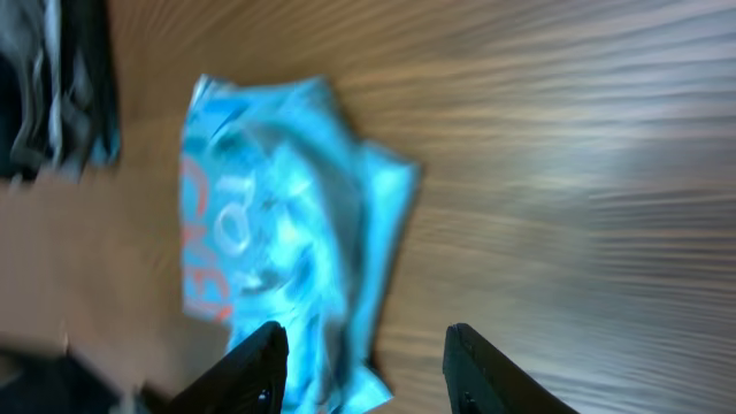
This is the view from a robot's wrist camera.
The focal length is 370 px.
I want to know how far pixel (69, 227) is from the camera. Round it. roughly 66 cm
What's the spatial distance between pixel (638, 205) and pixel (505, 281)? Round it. roughly 7 cm
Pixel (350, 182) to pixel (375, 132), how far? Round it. roughly 4 cm
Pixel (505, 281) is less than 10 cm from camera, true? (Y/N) N
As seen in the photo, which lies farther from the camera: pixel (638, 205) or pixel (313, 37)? pixel (313, 37)
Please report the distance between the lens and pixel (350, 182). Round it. roughly 23 cm
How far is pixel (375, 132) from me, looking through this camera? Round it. roughly 24 cm
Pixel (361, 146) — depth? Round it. roughly 24 cm
